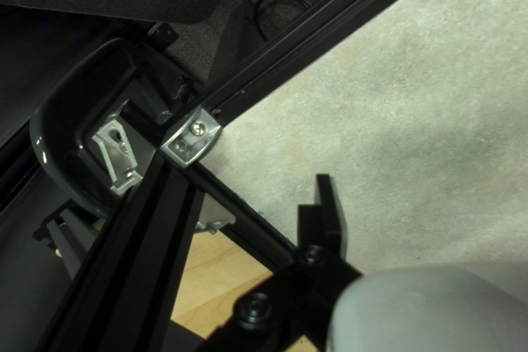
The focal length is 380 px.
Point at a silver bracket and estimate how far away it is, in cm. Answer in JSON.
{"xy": [191, 136], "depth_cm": 22.6}
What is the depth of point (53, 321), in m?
0.132
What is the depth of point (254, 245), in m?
0.268
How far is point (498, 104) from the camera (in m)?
0.223
